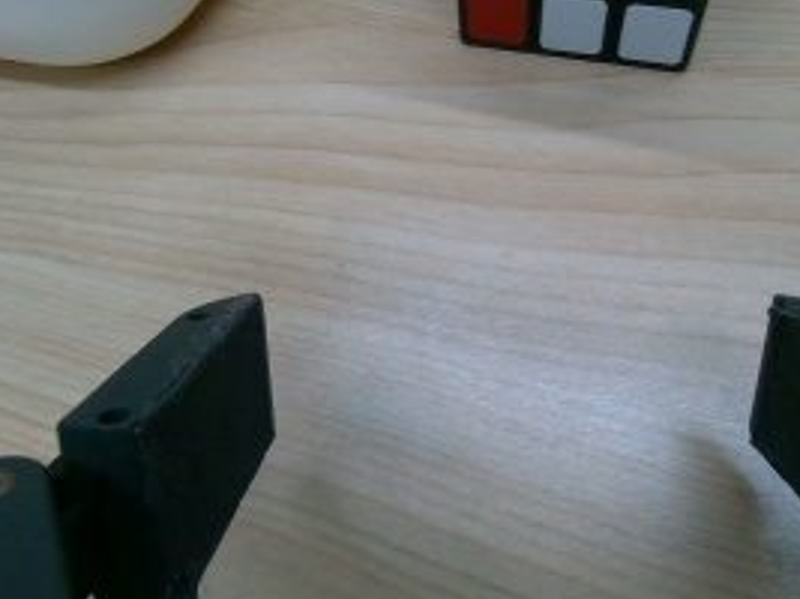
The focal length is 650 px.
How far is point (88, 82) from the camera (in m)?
0.17
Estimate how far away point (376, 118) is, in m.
0.15
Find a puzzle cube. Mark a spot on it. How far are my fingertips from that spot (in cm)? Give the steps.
Where the fingertips would meet: at (508, 349), depth ≈ 11.2 cm
Puzzle cube: at (588, 4), depth ≈ 14.6 cm
Ahead = object depth - fingertip depth = 14.6 - 11.2 = 3.4 cm
Right of the fingertips ≈ 2.1 cm
Down from the fingertips ≈ -7.5 cm
Straight-line distance = sqrt(ahead^2 + right^2 + down^2) = sqrt(3.4^2 + 2.1^2 + (-7.5)^2) = 8.5 cm
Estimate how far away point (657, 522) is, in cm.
10.4
